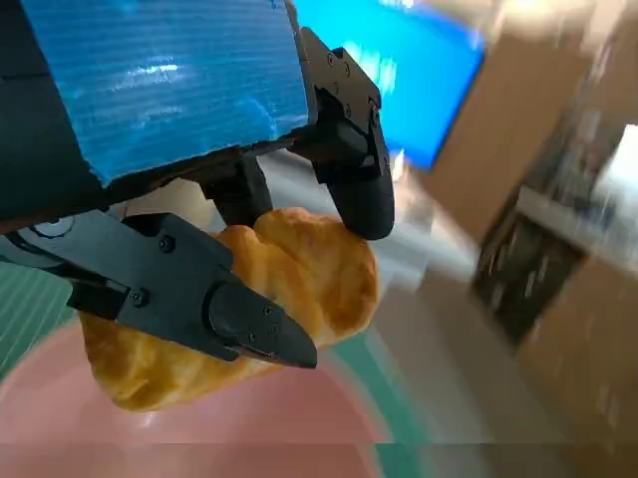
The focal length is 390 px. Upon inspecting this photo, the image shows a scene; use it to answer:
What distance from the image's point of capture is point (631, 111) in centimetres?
205.8

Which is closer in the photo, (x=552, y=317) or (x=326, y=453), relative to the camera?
(x=326, y=453)

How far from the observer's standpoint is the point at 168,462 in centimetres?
25.7

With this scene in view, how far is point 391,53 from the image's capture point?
871 millimetres

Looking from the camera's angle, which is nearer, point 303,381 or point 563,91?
point 303,381

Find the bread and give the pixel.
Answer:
[310, 270]

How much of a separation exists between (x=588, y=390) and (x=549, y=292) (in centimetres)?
57.3

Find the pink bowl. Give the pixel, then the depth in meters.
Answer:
[200, 429], 0.280 meters

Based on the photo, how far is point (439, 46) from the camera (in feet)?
2.821

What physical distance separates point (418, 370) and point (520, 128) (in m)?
1.568

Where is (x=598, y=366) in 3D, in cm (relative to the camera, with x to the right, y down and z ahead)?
(131.5, 58.8, 181.0)

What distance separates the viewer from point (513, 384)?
6.691 ft

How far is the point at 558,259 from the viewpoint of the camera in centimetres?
219.7

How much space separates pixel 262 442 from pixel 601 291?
2.214 meters

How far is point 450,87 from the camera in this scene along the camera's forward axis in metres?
0.885

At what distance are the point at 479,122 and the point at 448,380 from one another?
5.032ft

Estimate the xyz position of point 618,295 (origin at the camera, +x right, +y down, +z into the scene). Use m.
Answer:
(1.442, 0.258, 1.855)

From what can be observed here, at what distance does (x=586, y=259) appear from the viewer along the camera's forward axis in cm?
207.0

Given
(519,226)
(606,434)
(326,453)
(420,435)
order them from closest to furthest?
1. (326,453)
2. (420,435)
3. (606,434)
4. (519,226)
